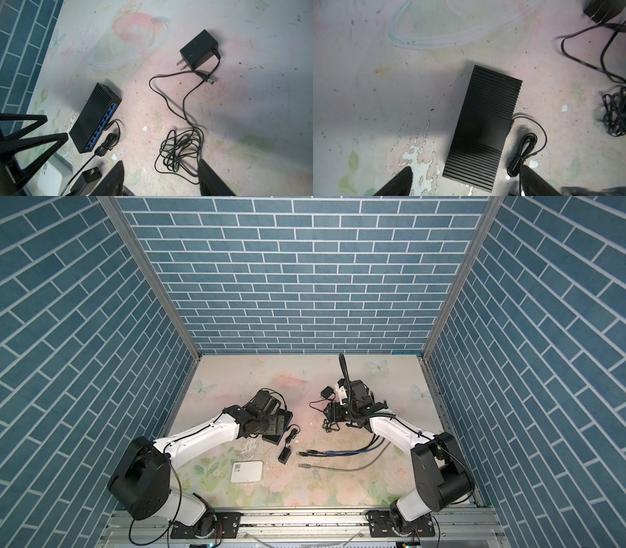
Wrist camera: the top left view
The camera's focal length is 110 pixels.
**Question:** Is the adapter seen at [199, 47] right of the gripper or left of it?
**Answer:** Right

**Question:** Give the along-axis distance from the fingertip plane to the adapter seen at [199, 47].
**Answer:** Around 13.0cm

